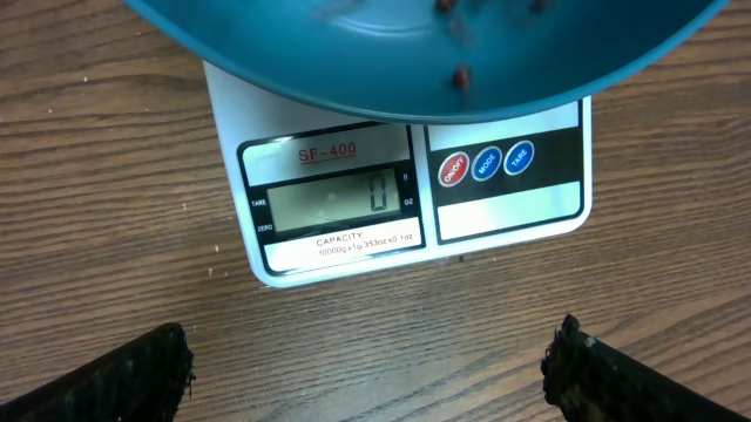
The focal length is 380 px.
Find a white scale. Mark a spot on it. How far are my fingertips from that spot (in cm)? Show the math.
Where the fingertips would meet: pixel (373, 346), depth ≈ 9.5 cm
White scale: pixel (366, 195), depth ≈ 15.7 cm
Ahead = object depth - fingertip depth = 15.7 - 9.5 = 6.2 cm
Right of the fingertips ≈ -0.3 cm
Down from the fingertips ≈ -4.1 cm
Straight-line distance = √(ahead² + right² + down²) = √(6.2² + (-0.3)² + (-4.1)²) = 7.4 cm
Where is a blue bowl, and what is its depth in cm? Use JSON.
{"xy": [381, 48], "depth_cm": 13.4}
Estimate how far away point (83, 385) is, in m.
0.064
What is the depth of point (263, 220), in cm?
15.4
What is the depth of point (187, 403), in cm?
17.7
